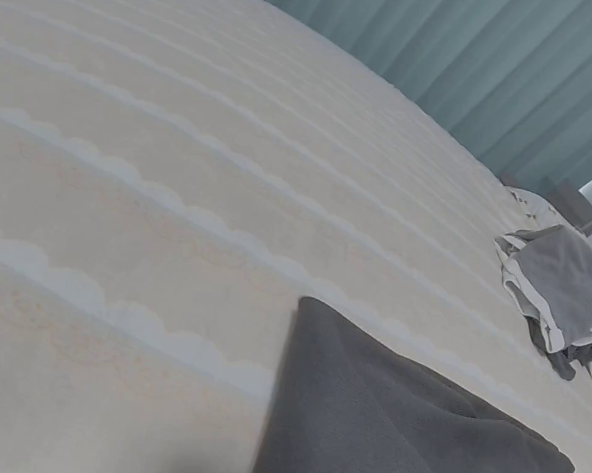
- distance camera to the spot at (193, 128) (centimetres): 24.3
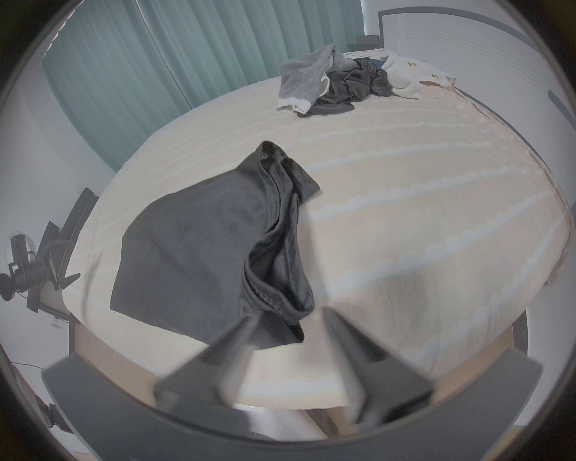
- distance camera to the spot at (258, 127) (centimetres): 31.6
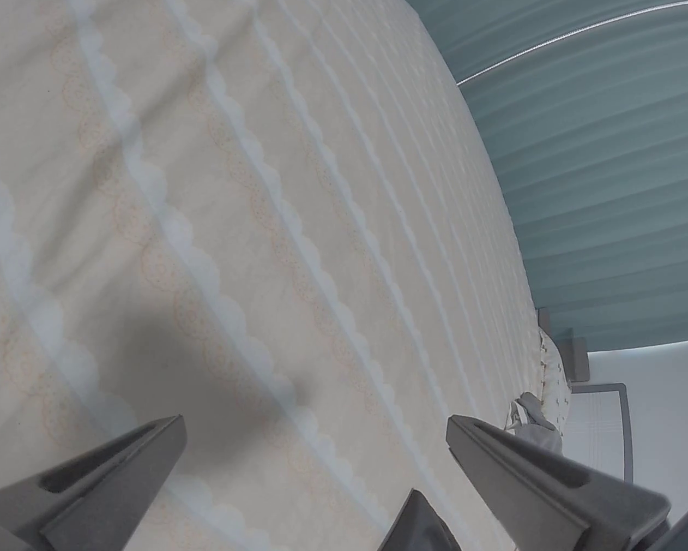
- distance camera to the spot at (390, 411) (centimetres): 24.1
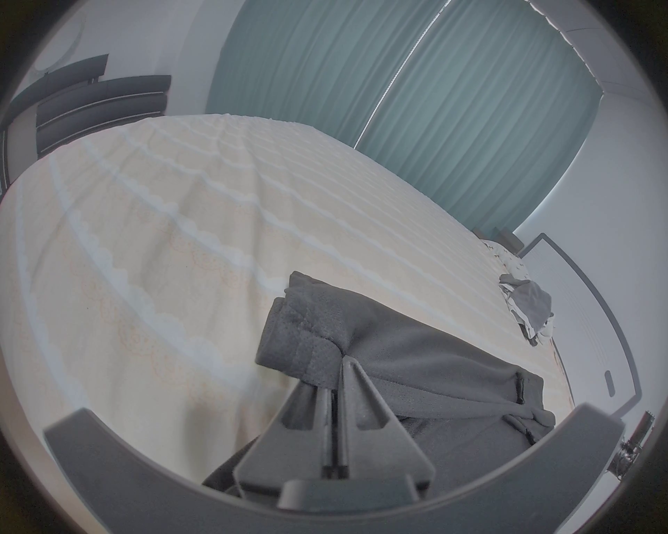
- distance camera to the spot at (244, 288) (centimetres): 12.8
